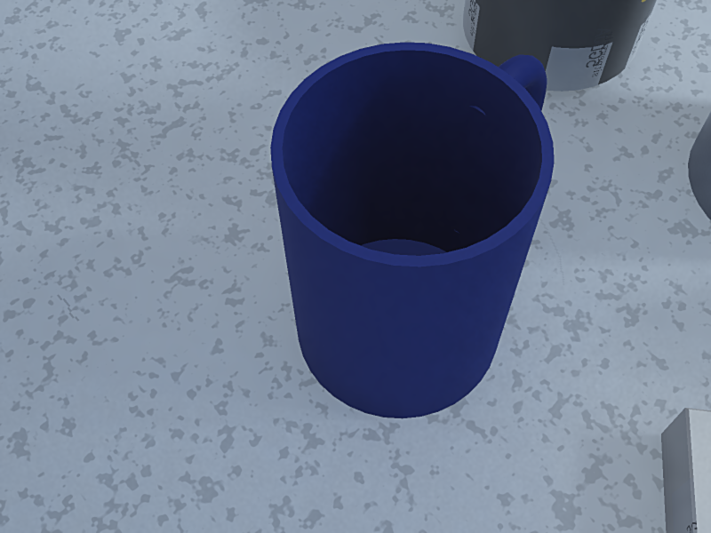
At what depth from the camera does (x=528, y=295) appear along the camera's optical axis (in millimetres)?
306

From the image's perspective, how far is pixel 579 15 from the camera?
312 mm

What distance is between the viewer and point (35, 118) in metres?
0.350

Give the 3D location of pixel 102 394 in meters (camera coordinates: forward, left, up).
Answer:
(0.288, 0.086, -0.044)

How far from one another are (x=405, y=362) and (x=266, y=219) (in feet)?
0.344

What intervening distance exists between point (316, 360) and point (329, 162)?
6.4 cm

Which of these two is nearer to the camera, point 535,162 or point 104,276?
point 535,162

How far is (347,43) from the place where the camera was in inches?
14.59

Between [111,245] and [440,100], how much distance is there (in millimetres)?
143

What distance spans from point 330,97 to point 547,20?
0.123 m

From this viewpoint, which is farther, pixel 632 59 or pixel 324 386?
pixel 632 59

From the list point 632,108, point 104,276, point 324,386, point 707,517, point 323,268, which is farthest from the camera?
point 632,108

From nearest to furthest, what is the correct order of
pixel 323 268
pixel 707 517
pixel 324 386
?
pixel 323 268 < pixel 707 517 < pixel 324 386

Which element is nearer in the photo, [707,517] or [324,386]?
[707,517]

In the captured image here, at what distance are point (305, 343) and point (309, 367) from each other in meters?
0.017

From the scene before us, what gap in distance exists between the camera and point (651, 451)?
0.276 meters

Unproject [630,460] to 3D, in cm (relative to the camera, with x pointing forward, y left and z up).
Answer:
(27.5, -9.0, -6.3)

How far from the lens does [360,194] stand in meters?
0.284

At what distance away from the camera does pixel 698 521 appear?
239 millimetres

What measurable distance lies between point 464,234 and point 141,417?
0.127 metres

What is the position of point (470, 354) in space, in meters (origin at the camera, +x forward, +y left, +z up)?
(0.252, -0.034, -0.026)

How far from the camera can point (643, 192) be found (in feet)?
1.079

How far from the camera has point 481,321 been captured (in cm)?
23.4
